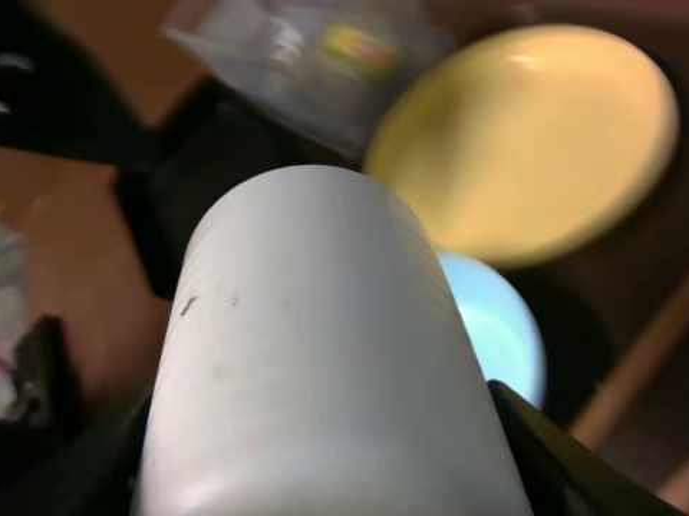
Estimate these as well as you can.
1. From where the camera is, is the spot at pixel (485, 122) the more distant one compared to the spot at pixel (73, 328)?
nope
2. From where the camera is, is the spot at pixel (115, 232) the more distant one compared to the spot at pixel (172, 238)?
yep
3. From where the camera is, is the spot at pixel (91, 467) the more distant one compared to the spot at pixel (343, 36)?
nope
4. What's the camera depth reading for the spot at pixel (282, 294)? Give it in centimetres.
Around 8.2 cm.
